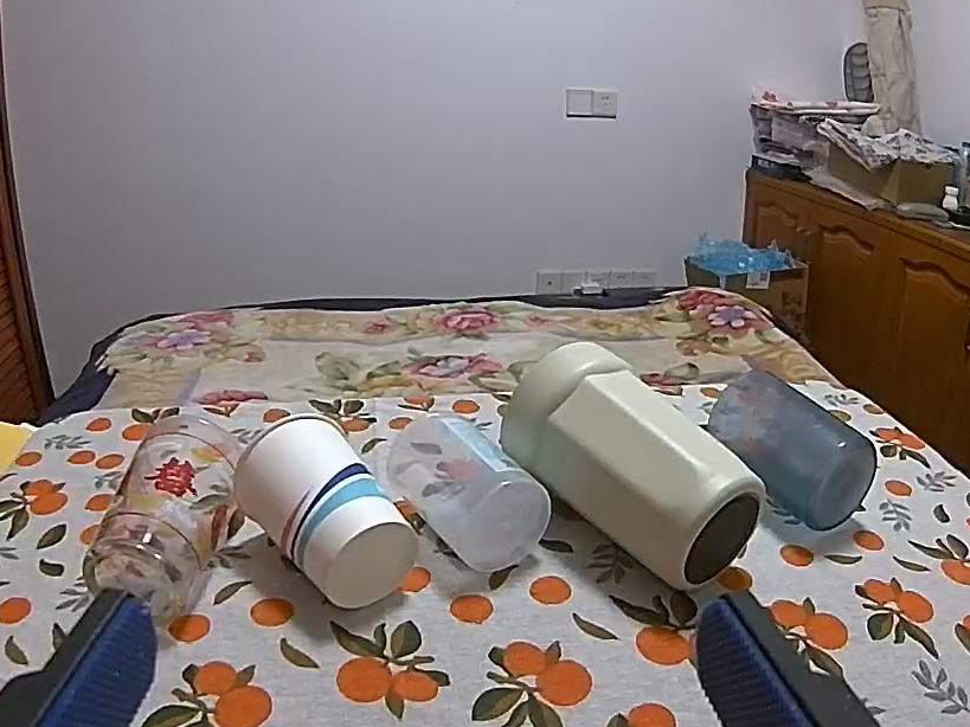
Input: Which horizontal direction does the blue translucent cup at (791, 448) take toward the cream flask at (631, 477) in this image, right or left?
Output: Left
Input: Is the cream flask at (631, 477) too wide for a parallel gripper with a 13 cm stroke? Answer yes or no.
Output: No
